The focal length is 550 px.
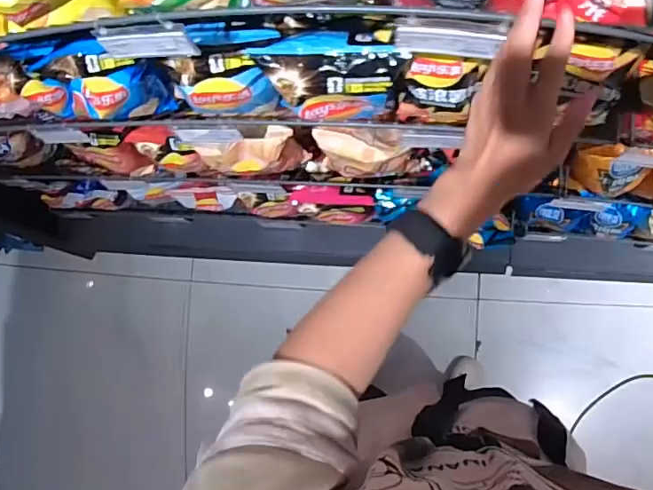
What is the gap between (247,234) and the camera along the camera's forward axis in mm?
1318

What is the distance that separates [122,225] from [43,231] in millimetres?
254

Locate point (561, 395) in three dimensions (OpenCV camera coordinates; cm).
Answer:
(66.4, 43.7, 142.1)

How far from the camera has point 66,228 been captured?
1.384 m

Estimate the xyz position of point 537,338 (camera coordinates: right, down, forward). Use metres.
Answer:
(0.569, 0.257, 1.391)

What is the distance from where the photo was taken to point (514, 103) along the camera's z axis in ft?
1.167

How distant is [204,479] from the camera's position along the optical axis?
0.896 feet

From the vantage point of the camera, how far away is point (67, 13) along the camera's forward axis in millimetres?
451

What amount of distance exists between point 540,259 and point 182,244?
2.986 feet

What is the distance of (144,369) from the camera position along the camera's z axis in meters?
1.602

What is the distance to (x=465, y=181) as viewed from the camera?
38.4cm

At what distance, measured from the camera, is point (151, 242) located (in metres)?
1.419

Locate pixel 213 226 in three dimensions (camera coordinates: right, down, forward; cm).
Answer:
(-28.3, -4.6, 133.8)

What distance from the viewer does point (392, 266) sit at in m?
0.374
